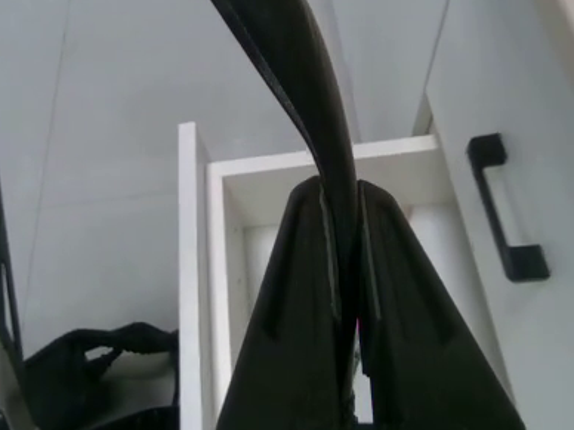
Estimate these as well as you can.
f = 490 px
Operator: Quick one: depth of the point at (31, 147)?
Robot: around 119.3 centimeters
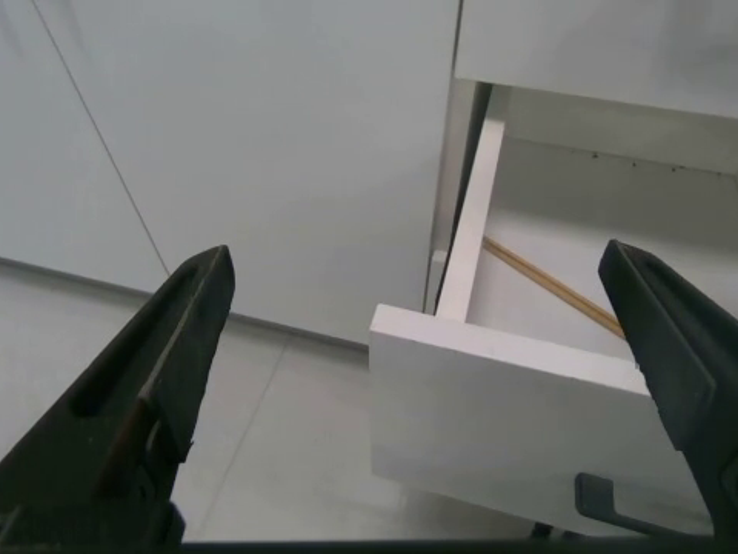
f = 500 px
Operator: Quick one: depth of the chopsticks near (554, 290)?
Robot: around 46.6 centimeters
